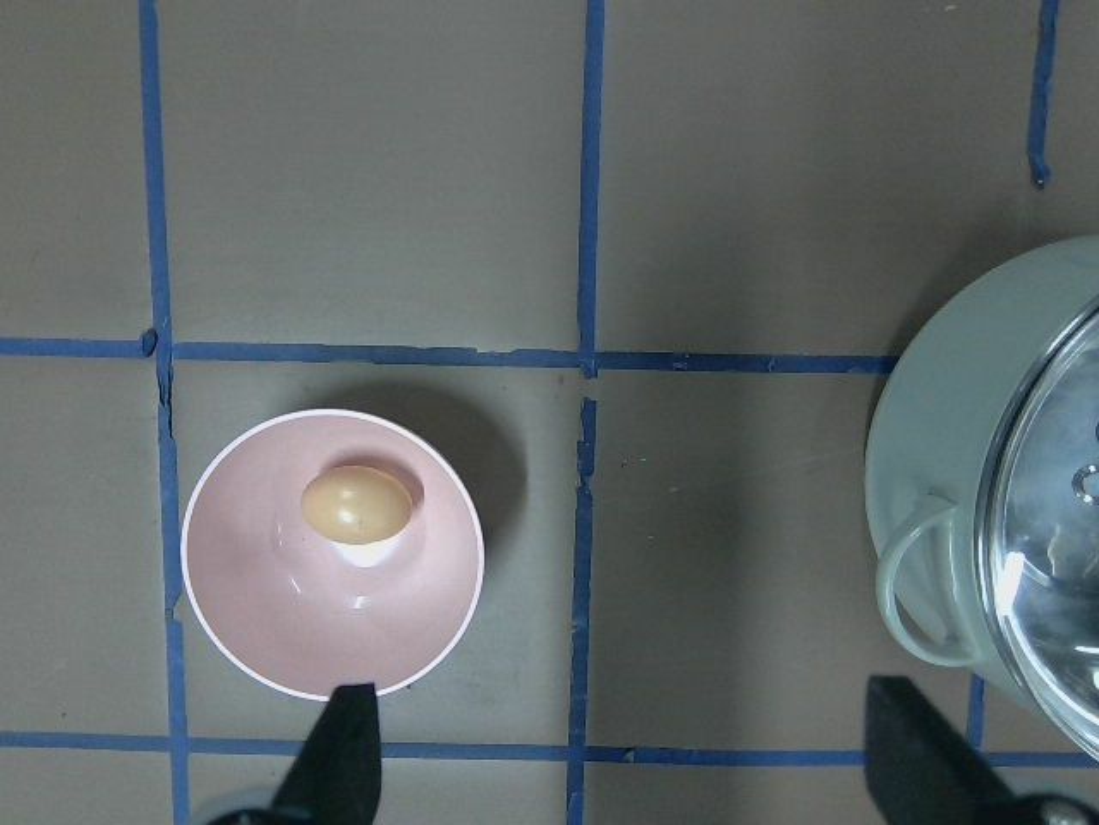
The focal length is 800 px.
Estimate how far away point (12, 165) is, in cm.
43.5
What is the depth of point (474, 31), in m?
0.426
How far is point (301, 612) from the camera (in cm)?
44.3
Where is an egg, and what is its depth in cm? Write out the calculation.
Location: (356, 506)
Endpoints: (301, 505), (411, 505)
Size in the image = 411 - 301 = 110 px
Real size ~ 5.7 cm
Distance = focal length * real size / size in the image = 800 * 5.7 / 110 = 41.5 cm
